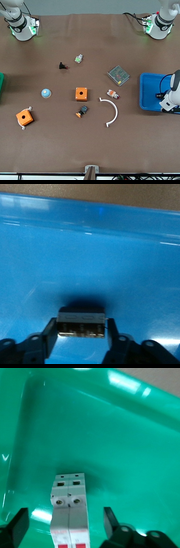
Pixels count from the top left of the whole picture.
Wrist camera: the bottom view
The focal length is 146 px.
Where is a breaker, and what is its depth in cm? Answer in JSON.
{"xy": [68, 518], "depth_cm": 13.4}
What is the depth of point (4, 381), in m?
0.12
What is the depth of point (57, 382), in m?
0.13
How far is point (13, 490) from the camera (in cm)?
19.5
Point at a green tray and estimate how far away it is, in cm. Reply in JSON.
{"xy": [104, 442], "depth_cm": 15.9}
